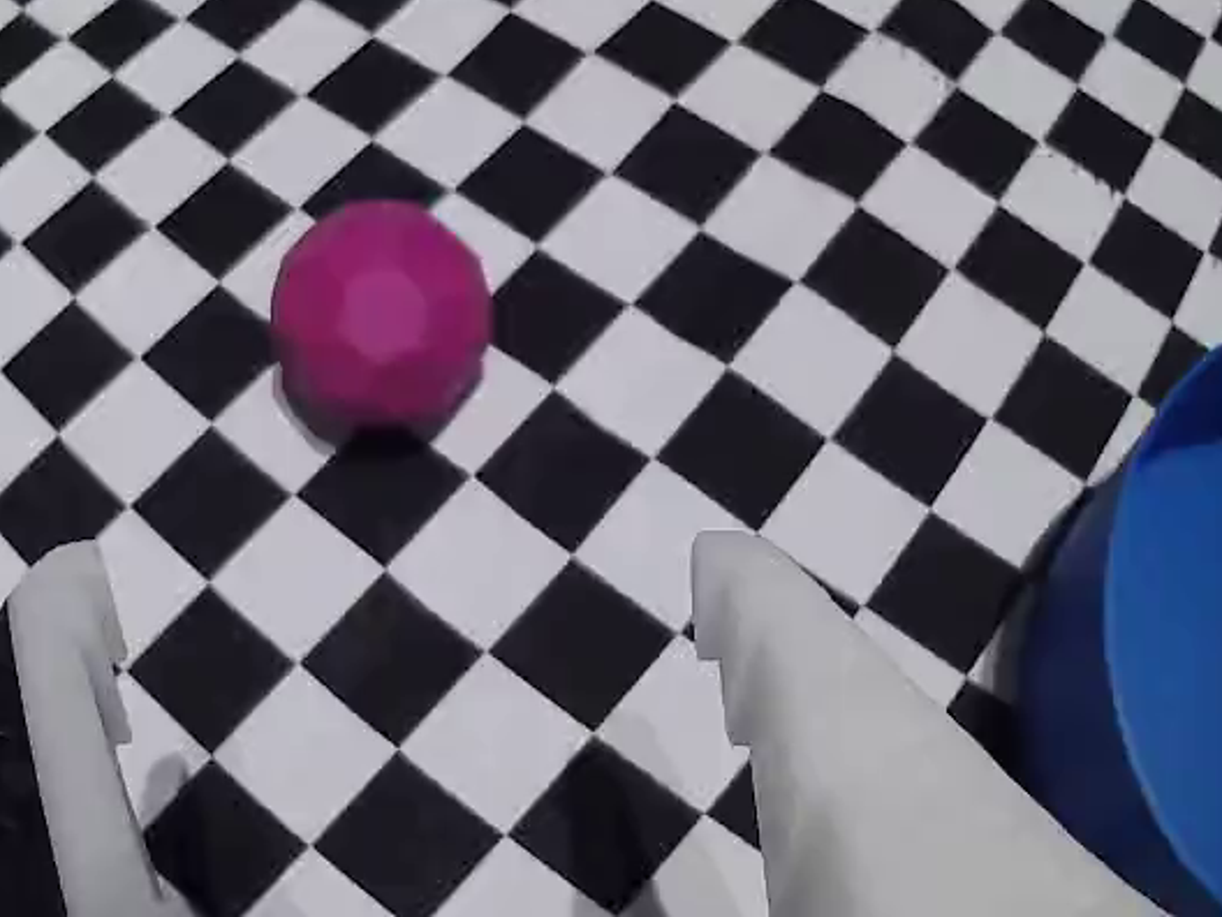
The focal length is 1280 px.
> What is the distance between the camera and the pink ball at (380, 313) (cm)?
17.9 centimeters
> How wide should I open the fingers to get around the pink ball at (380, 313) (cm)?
3.3 centimeters
